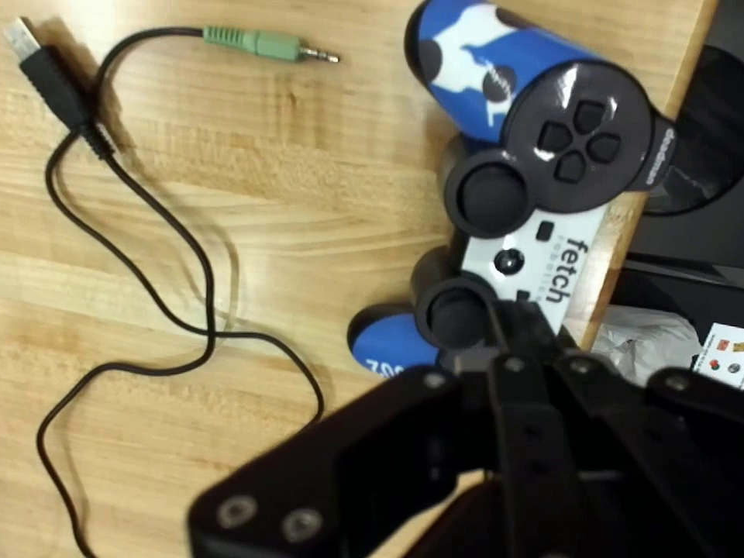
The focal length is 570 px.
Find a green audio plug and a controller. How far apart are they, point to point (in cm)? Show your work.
Green audio plug: at (272, 46), depth ≈ 20.9 cm
Controller: at (514, 260), depth ≈ 20.2 cm
Offset in the image plane ≈ 11.8 cm
Depth offset = 20.9 - 20.2 = 0.7 cm
Distance = sqrt(offset in the image plane^2 + depth offset^2) = sqrt(11.8^2 + 0.7^2) = 11.8 cm
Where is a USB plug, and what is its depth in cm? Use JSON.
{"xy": [61, 93], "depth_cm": 22.3}
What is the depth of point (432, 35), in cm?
18.3
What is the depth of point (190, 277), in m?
0.27
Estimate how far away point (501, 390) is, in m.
0.12
